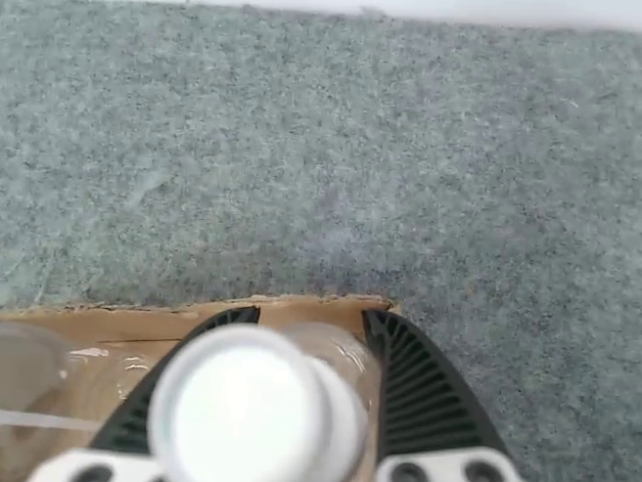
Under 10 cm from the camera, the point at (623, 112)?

no

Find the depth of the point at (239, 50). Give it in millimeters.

Roughly 326 mm from the viewpoint.

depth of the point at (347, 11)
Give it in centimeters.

Close to 34 cm.

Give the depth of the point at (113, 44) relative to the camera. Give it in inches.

Looks like 13 in.

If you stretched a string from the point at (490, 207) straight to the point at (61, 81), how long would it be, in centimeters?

Looks like 29 cm.

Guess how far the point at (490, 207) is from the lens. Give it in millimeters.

Roughly 257 mm from the viewpoint.

